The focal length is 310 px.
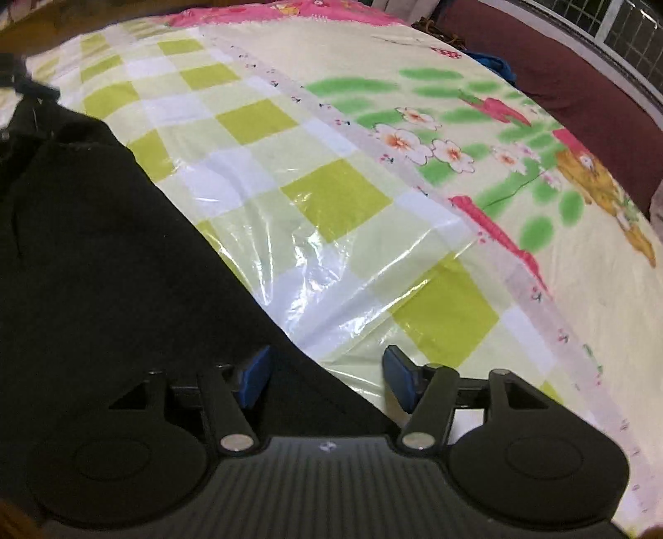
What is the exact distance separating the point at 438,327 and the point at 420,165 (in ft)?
0.47

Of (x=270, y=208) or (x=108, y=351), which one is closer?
(x=108, y=351)

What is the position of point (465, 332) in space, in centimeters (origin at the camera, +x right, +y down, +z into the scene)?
(7.8, 3.1, 16.2)

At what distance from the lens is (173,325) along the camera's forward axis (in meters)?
0.12

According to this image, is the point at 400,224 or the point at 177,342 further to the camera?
the point at 400,224

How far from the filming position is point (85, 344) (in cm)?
10.2

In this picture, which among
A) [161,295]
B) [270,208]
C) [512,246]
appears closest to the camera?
[161,295]

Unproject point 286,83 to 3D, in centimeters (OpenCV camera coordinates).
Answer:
(-4.5, -20.5, 27.5)

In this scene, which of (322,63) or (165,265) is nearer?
(165,265)

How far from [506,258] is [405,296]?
10.0 centimetres

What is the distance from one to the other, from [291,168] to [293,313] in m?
0.11

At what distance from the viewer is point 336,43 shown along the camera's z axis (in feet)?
1.30

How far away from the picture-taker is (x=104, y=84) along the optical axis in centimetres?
21.0

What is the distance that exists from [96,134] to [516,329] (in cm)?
33.6

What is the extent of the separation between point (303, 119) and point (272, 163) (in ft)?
0.23

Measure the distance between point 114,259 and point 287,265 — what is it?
9.3 cm

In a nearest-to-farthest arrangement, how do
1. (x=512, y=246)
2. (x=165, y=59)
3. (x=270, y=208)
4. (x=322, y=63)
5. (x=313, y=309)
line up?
(x=313, y=309) < (x=270, y=208) < (x=512, y=246) < (x=165, y=59) < (x=322, y=63)

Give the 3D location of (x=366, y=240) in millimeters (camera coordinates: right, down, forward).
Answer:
(22, -22, 181)

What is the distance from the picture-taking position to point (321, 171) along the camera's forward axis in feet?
0.68

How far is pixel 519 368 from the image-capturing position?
0.519ft

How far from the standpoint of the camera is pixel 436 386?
0.266 ft

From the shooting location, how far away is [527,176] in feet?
0.91

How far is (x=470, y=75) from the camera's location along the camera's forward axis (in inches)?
19.48
